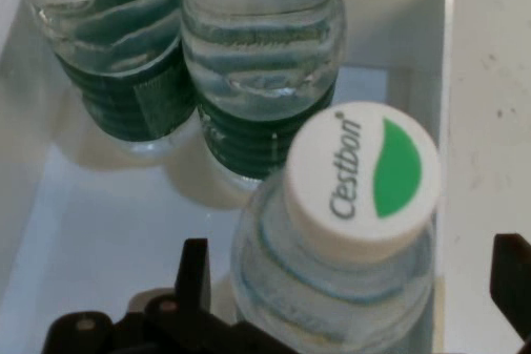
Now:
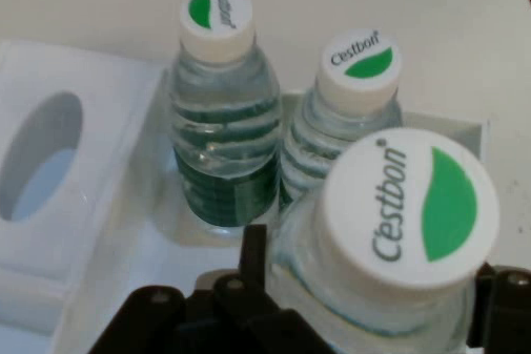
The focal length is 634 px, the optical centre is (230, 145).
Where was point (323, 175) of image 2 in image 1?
[235, 57]
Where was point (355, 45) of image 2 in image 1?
out of view
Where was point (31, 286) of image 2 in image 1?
out of view
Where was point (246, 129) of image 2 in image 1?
[131, 4]
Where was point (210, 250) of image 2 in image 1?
[129, 171]
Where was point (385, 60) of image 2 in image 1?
out of view
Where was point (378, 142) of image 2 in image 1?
moved
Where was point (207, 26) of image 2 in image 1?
out of view
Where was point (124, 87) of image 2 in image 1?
out of view
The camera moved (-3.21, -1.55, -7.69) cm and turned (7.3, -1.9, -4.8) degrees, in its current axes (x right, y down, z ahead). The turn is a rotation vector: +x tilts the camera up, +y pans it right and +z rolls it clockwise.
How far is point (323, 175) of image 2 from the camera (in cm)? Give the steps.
In image 1: (235, 57)
Lens distortion: small
Corrected for the turn = (235, 57) rotated by (-7.3, 1.9, 4.8) degrees = (260, 140)
Shift in x = 260 - 323 = -63 px
Pixels from centre = 260 - 230 = 30 px
Depth = (focal length × move right - pixels from centre × move ahead) / shift = (634 × (-3.21) - 30 × (-7.69)) / (-63) = (-2035.14 - (-230.7)) / (-63) = -1804.44 / (-63) = 28.6 cm
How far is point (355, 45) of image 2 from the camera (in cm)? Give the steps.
In image 1: out of view, so can't triangulate
Estimated depth ≈ 24.9 cm
